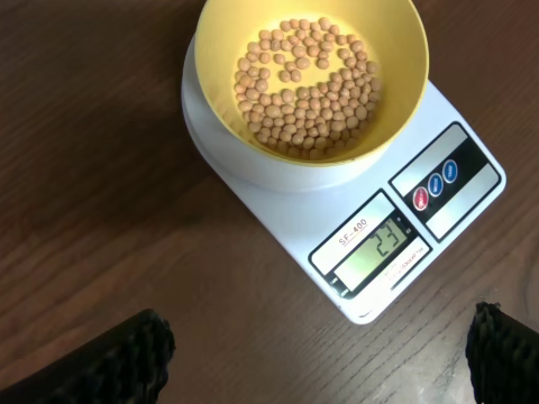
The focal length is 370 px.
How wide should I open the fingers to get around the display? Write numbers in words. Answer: two centimetres
